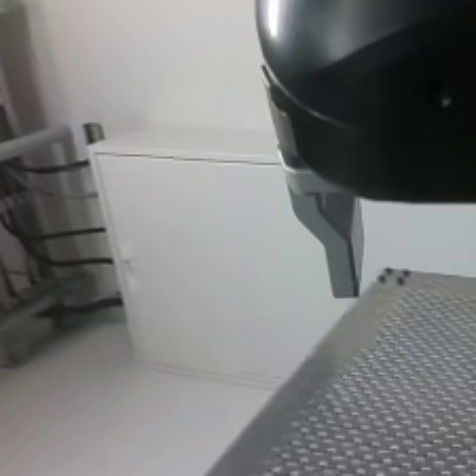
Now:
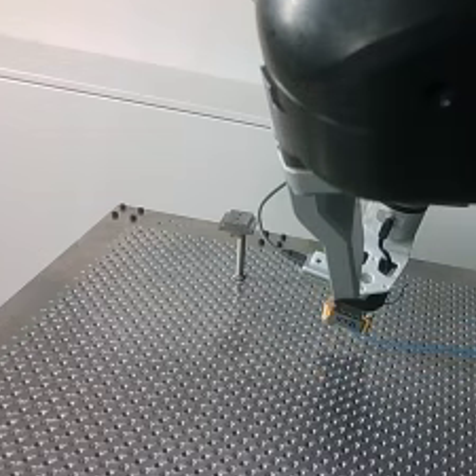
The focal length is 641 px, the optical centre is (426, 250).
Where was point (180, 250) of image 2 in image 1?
[452, 311]
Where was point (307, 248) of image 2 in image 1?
out of view
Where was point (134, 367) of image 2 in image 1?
[429, 445]
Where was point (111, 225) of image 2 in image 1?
[379, 290]
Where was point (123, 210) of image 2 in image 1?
[390, 273]
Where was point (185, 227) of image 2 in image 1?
[451, 286]
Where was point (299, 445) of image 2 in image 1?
out of view
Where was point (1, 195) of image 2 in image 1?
[267, 275]
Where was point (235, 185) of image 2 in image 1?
out of view
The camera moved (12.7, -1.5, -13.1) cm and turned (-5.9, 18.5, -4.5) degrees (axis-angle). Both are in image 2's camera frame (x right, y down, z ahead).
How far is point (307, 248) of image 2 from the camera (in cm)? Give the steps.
Match in image 1: out of view, so can't triangulate
Depth ≈ 109.0 cm
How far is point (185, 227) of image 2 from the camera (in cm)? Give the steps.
Match in image 1: (451, 286)
Lens distortion: small
Without the rotation = (451, 286) rotated by (5.9, -18.5, 4.5) degrees = (239, 213)
Shift in x = 239 − 185 = 54 px
Pixels from centre = 239 − 426 = -187 px
Depth = (focal length × move right − pixels from centre × move ahead) ÷ shift = (641 × 12.7 − (-187) × (-13.1)) ÷ 54 = (8140.7 − 2449.7) ÷ 54 = 5691 ÷ 54 = 105.4 cm
